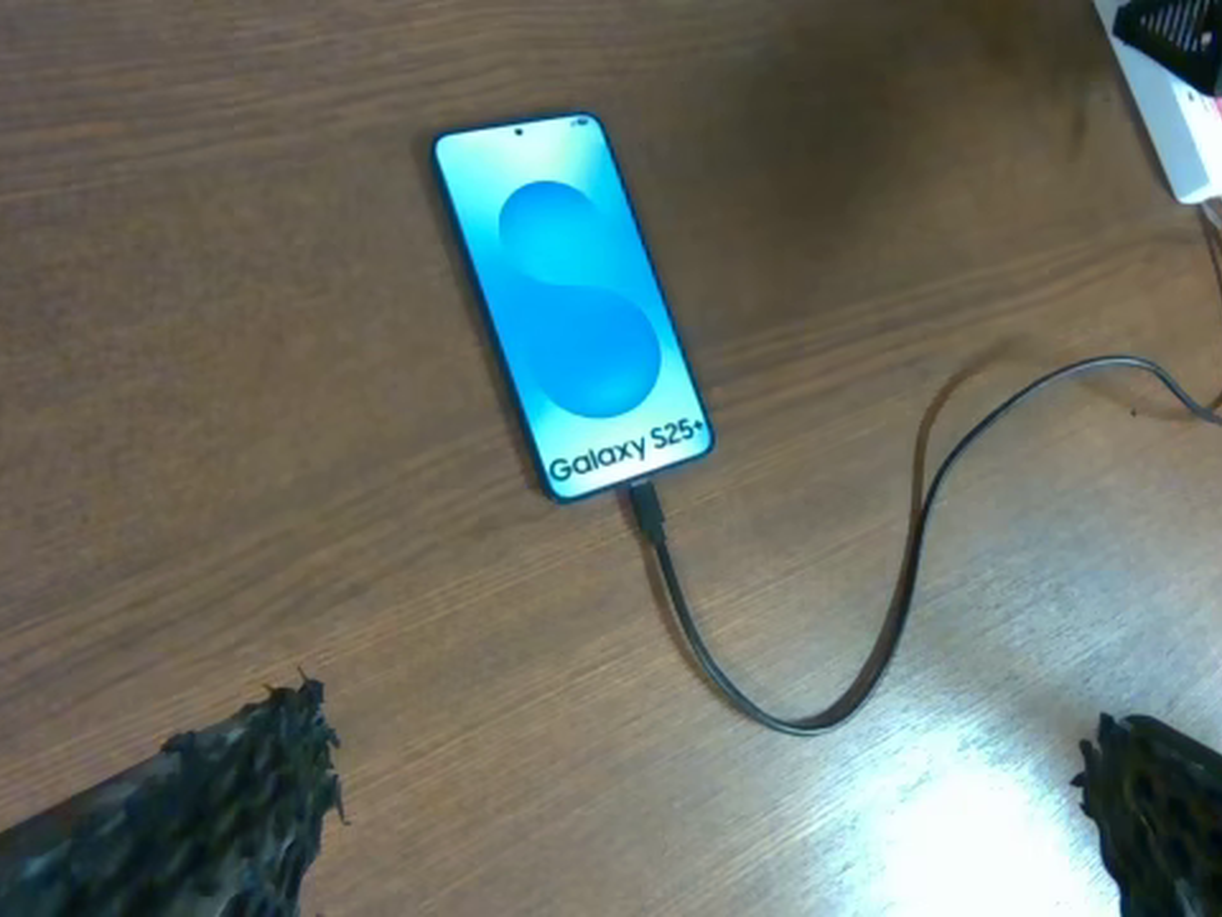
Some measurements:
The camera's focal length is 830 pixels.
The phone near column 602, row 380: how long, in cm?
15.9 centimetres
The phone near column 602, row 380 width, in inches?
2.9 inches
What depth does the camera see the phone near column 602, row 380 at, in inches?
13.5 inches
